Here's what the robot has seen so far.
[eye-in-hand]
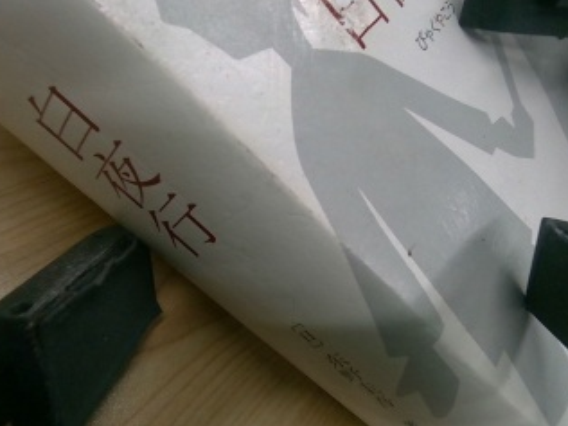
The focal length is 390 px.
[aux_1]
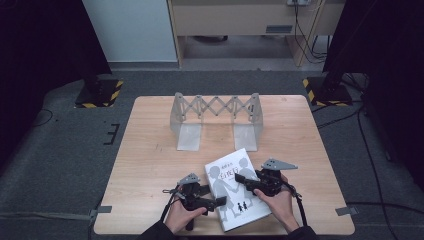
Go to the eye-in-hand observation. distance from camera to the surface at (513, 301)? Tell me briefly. It's about 85 millimetres away.
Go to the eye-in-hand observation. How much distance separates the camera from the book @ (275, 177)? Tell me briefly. 63 millimetres.
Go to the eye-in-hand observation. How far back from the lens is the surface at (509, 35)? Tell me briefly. Roughly 117 millimetres.
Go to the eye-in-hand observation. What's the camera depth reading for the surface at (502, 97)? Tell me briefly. Around 104 millimetres.
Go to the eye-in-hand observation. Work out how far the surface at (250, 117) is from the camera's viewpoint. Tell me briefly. About 63 millimetres from the camera.
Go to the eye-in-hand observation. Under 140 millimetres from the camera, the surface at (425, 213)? Yep
